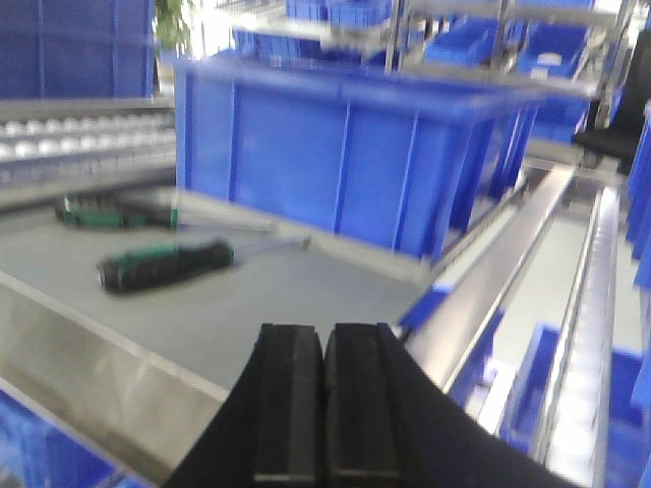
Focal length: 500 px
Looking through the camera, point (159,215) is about 48.8 cm away.
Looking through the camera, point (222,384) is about 29.0 cm away.
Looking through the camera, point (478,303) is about 39.5 cm away.
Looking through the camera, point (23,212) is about 53.0 cm away.
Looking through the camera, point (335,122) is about 47.4 cm away.
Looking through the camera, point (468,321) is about 36.4 cm away.
